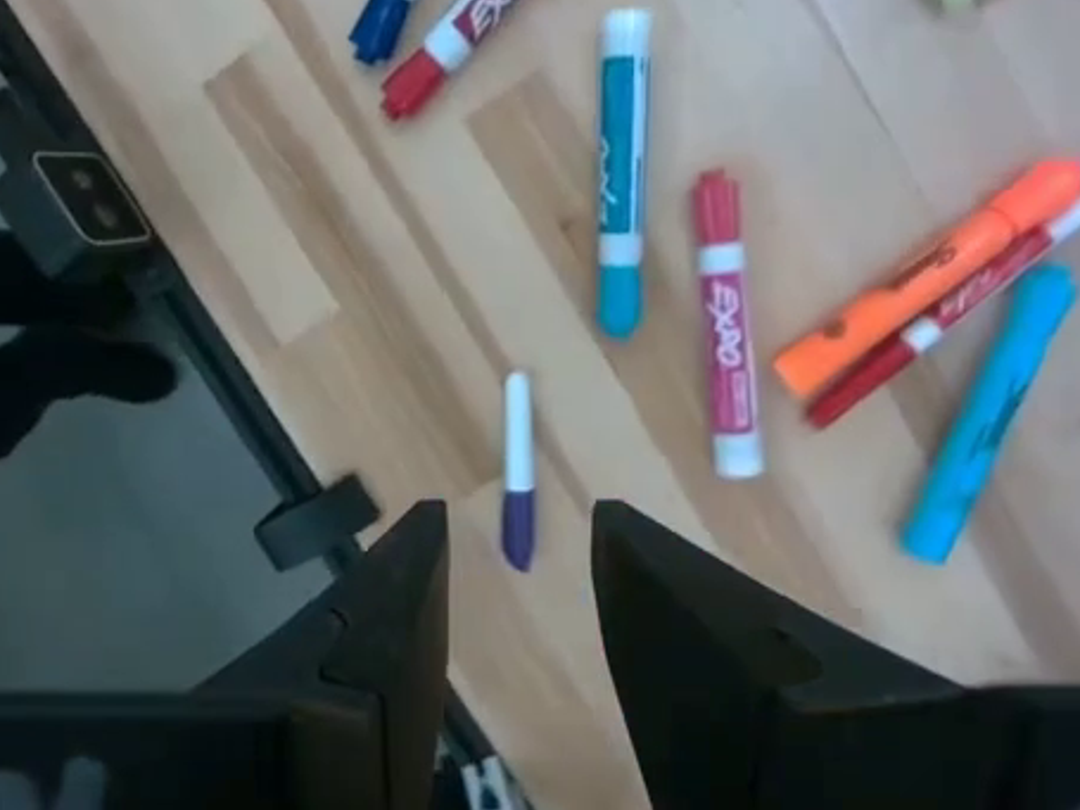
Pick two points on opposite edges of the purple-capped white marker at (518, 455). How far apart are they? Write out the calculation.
True span ≈ 8.6 cm
Opposite edges: (518, 374), (518, 568)
Span in the image = 568 - 374 = 194 px
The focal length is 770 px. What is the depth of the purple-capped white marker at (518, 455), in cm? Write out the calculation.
Depth = focal length × true span / span in the image = 770 × 8.6 / 194 = 34.1 cm
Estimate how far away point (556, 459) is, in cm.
33.8
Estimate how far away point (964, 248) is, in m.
0.278
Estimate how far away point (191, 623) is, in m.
1.406
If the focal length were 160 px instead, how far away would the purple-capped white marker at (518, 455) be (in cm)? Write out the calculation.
Depth = focal length × true span / span in the image = 160 × 8.6 / 194 = 7.1 cm
